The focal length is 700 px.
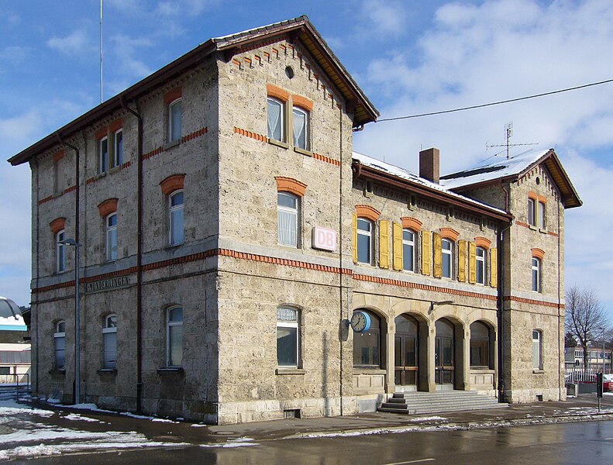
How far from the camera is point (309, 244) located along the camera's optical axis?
20500 millimetres

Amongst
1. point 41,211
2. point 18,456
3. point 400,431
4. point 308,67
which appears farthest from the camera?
point 41,211

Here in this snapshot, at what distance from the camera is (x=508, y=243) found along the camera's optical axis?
97.0 feet

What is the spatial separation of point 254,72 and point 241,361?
798 centimetres

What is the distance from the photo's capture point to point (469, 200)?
90.7 feet

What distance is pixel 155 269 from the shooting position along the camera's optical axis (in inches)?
800

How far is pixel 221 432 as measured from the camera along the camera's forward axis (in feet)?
52.7

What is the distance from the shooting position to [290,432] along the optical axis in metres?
16.4

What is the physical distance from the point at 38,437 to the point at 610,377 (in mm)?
46418

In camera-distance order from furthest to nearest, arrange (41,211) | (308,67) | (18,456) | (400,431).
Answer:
(41,211), (308,67), (400,431), (18,456)

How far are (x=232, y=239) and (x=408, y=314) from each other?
9553mm

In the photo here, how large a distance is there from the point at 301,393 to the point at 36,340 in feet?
39.5

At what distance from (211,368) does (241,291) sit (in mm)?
2135

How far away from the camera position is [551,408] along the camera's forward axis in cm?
2712

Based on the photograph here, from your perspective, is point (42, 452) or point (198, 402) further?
point (198, 402)

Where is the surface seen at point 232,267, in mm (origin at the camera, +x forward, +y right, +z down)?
(18297, -1950, 924)

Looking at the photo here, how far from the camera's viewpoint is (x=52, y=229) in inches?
1015

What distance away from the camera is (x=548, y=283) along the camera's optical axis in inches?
1256

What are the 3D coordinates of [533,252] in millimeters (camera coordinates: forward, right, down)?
(30969, 10073, 877)

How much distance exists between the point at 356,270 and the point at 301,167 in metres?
4.29

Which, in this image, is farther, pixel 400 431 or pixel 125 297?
pixel 125 297

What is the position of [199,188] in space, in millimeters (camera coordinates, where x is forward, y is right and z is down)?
(18969, -2906, -1190)

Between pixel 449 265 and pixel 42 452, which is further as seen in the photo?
pixel 449 265
